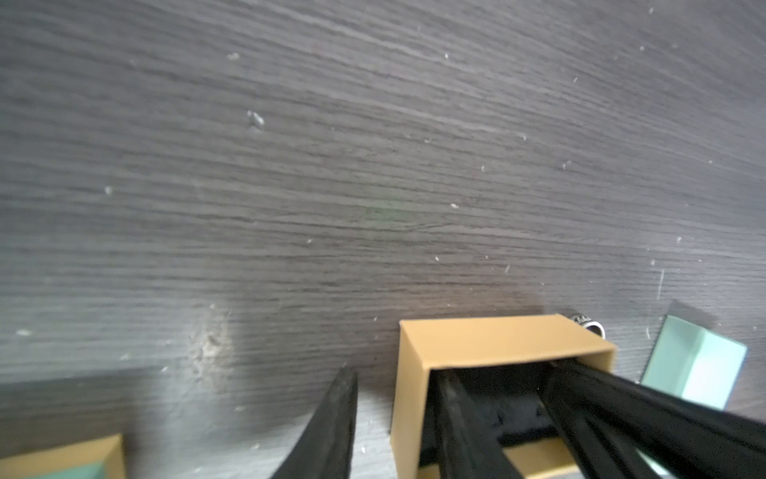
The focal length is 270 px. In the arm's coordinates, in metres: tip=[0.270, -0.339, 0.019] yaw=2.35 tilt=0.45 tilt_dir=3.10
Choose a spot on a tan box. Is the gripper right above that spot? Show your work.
Tan box: at (469, 341)
Where the gripper would land: (390, 381)
Gap right in the image ≈ 0.023 m
Gap up in the image ≈ 0.017 m
Image right, in the arm's axes = (cos(yaw), sin(yaw)) = (cos(2.35), sin(2.35)) = (-0.703, 0.711)
Image up, in the arm's axes = (-sin(yaw), cos(yaw)) = (-0.711, -0.703)
Move = gap right · image right + gap up · image up = 0.023 · (-0.703, 0.711) + 0.017 · (-0.711, -0.703) = (-0.028, 0.004) m
Target = tip + move = (0.270, -0.339) + (-0.028, 0.004) = (0.242, -0.335) m
Distance to move = √((-0.028)² + 0.004²) = 0.028 m
Lined up (within 0.02 m)? 0.028 ≥ 0.02, so no
